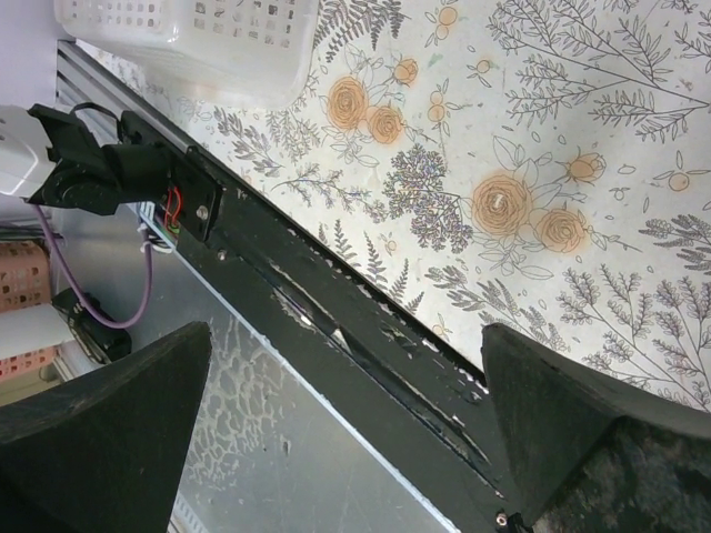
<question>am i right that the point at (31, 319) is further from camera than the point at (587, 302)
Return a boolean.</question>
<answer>true</answer>
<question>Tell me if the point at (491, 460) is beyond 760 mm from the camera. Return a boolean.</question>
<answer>false</answer>
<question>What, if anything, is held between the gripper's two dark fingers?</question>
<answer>Nothing</answer>
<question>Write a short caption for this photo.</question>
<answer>Robot gripper over a floral-patterned tabletop</answer>
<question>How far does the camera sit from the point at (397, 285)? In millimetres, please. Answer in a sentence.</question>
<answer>The distance between the camera and the point at (397, 285) comes out to 378 mm.</answer>
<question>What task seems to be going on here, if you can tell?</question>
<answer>Unclear; the gripper is empty above a table edge</answer>
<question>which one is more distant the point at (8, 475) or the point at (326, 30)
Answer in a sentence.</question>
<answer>When the point at (8, 475) and the point at (326, 30) are compared by camera distance, the farther is the point at (326, 30).</answer>
